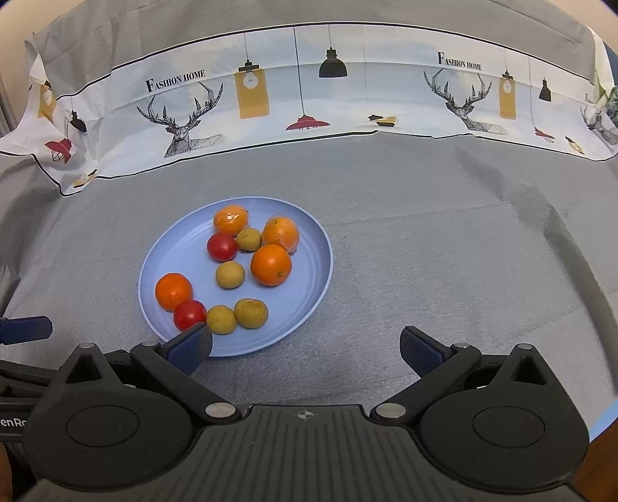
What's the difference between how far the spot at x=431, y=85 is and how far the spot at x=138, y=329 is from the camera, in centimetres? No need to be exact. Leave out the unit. 26
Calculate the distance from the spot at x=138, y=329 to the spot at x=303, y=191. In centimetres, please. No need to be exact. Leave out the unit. 26
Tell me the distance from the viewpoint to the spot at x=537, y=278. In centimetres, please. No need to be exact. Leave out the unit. 26
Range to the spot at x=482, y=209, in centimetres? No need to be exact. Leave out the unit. 34
